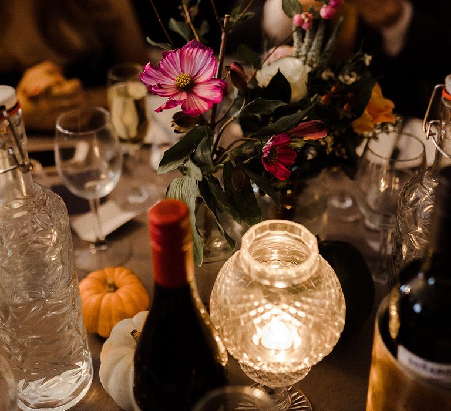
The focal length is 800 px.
the orange mini pumpkin at pixel (111,298), width
around 7.0 centimetres
How wide is the wine glass at pixel (91,176) from the gripper's point of view?
around 6.9 centimetres
distance from camera to the orange mini pumpkin at pixel (111,298)?
around 79.6 centimetres
Tell me how long the wine glass at pixel (91,176) is, end to end.
around 18.7 centimetres
Compare the glass bottle at pixel (175,322) with the wine glass at pixel (91,176): which one is closer to the camera?
the glass bottle
